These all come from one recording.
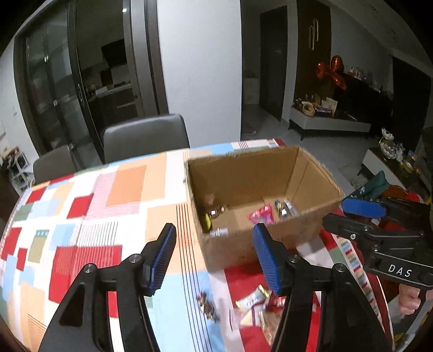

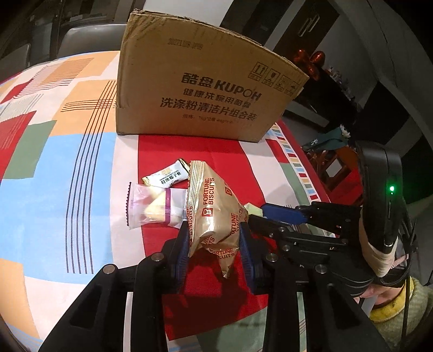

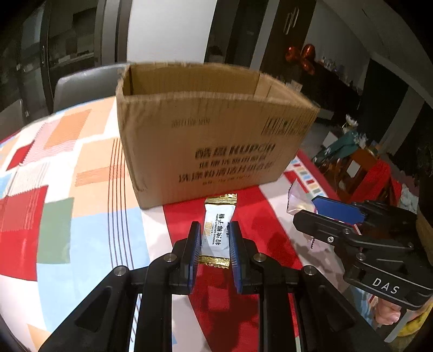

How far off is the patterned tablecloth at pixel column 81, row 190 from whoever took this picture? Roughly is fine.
20 centimeters.
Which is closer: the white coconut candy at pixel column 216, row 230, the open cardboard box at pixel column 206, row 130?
The white coconut candy.
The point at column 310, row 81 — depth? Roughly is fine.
205 centimeters.
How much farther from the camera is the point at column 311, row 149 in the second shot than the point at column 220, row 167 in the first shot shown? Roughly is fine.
21 centimeters.
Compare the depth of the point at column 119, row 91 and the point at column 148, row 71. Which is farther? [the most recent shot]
The point at column 148, row 71.
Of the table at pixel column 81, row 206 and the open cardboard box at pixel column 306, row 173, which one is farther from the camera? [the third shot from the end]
The table.
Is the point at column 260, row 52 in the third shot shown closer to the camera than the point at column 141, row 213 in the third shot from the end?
No.
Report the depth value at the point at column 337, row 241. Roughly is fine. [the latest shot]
9 centimeters.
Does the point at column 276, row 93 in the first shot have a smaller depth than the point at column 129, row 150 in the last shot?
No.
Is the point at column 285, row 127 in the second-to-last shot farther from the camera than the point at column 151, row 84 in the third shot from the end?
No.
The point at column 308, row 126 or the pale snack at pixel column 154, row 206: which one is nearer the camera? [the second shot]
The pale snack at pixel column 154, row 206.
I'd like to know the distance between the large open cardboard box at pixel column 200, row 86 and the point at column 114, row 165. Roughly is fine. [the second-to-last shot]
13 centimeters.
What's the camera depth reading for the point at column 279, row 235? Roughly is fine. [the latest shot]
22 centimeters.
